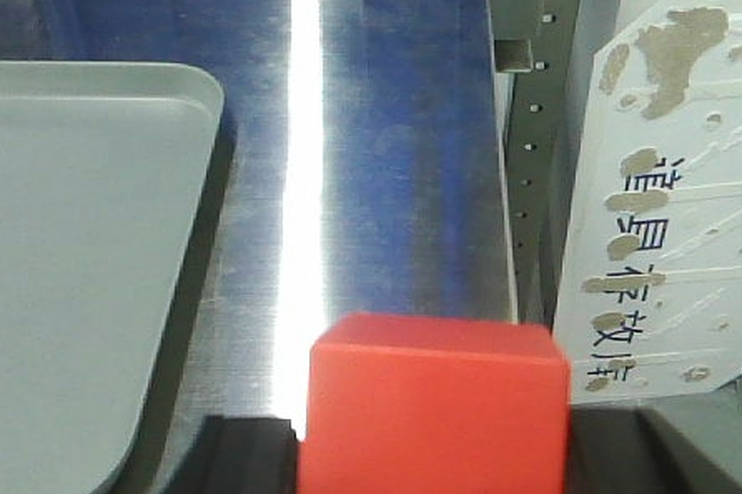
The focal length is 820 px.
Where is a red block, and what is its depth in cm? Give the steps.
Pixel: (433, 454)
Opposite edges: (299, 454), (561, 473)
Size in the image = sqrt((561 - 299)**2 + (473 - 454)**2) = 263 px
Actual size ~ 3.3 cm
Depth = focal length * actual size / size in the image = 820 * 3.3 / 263 = 10.3 cm
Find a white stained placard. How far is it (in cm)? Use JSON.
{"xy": [729, 98], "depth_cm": 85.9}
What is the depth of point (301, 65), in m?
0.454
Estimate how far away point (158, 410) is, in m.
0.308
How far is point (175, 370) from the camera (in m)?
0.319
